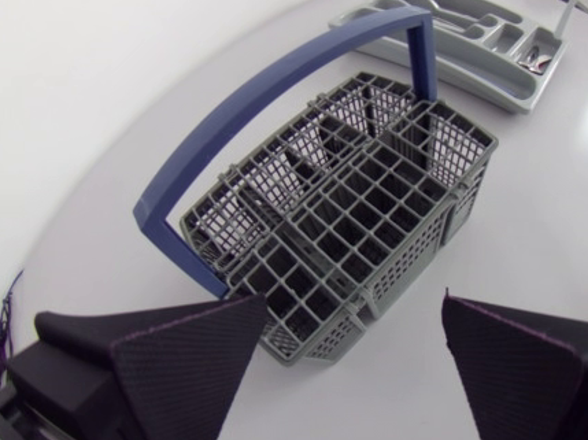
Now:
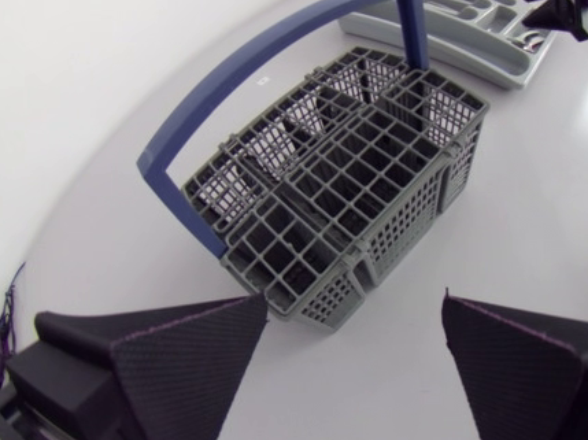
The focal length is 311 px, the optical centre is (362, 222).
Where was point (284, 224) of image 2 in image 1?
[286, 267]
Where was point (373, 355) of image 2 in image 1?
[374, 385]
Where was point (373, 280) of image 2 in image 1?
[374, 315]
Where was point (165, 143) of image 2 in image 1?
[163, 192]
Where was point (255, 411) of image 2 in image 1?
[257, 436]
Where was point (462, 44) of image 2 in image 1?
[468, 65]
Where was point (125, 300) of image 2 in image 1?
hidden
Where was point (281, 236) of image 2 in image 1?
[283, 280]
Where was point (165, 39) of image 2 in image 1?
[166, 50]
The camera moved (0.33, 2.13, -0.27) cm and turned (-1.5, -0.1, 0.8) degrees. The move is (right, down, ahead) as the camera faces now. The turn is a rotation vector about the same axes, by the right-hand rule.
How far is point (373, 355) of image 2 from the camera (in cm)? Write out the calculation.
Match in image 1: (374, 385)
Lens distortion: too large to triangulate
Estimated depth: about 26.3 cm
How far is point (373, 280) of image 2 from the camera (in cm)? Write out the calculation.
Match in image 1: (374, 315)
Lens distortion: small
Corrected for the turn = (374, 315) rotated by (1.5, 0.1, -0.8) degrees = (376, 306)
Disparity in y = 306 - 280 = 26 px
Pixels from centre = 306 - 222 = 84 px
Depth = (focal length * move down - pixels from centre * move ahead) / disparity = (311 * 2.13 - 84 * (-0.27)) / 26 = (662.43 - (-22.68)) / 26 = 685.11 / 26 = 26.4 cm
